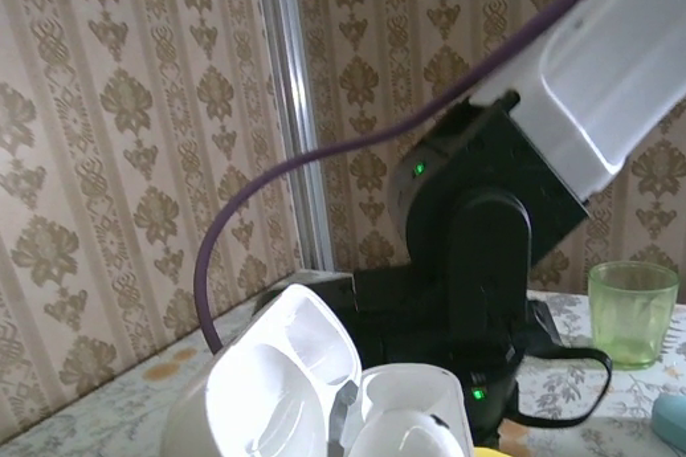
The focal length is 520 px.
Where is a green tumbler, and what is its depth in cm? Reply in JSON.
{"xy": [632, 293], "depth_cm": 47.5}
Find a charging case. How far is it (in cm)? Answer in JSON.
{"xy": [261, 429], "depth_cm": 6.3}
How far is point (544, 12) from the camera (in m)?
0.212
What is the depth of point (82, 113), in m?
0.549
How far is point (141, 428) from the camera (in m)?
0.497
